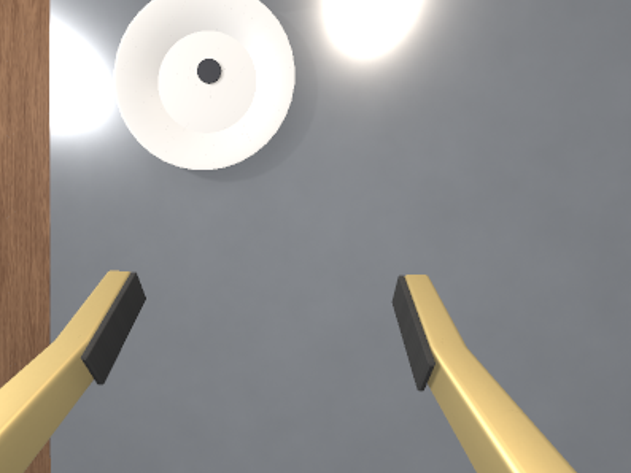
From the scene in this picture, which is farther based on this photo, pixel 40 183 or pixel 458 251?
pixel 40 183

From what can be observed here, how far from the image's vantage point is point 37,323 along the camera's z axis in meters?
1.029

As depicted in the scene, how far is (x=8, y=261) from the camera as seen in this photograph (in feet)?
3.318

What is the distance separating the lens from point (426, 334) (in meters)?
0.094

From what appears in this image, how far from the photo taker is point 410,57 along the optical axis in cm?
32.2

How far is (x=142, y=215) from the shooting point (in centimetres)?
33.4

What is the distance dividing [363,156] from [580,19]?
23.4 cm

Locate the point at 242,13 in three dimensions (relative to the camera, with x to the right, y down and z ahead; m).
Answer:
(-0.071, -0.214, 0.305)

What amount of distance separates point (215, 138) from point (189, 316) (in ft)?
0.606

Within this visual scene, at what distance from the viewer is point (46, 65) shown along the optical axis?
0.959 metres

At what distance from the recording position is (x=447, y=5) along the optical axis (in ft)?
1.042

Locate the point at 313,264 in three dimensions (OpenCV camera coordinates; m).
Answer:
(-0.003, 0.027, 0.339)

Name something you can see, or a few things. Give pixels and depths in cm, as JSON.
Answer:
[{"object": "plate", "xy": [175, 88], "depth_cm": 31.9}, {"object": "coin", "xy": [209, 70], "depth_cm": 31.6}]

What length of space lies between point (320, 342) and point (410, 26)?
0.323 meters

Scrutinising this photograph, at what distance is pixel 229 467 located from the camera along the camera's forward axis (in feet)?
1.171

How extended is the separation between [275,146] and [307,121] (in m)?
0.040
